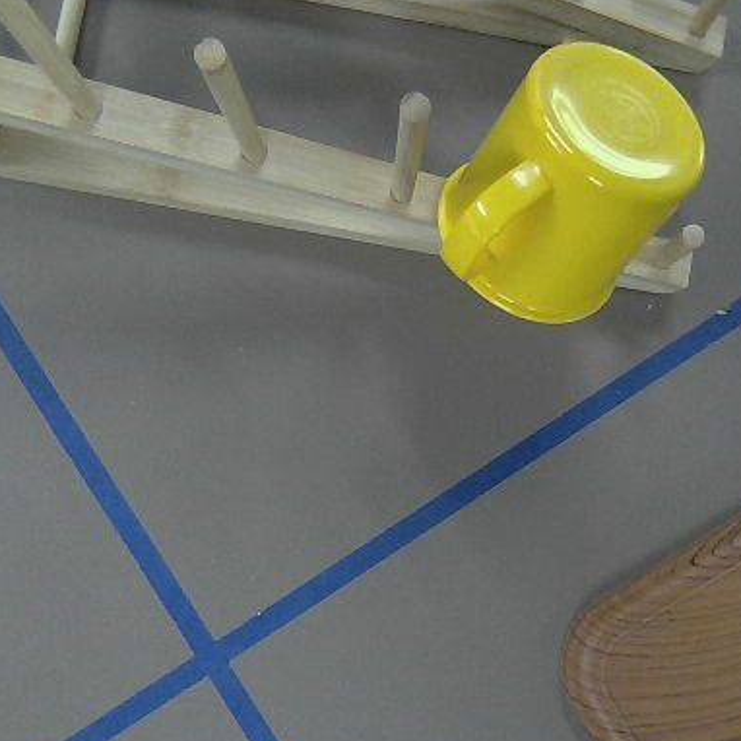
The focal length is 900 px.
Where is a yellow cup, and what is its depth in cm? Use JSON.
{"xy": [588, 160], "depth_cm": 27.7}
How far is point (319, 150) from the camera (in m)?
0.333
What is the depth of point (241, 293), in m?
0.387
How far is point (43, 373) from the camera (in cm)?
38.2
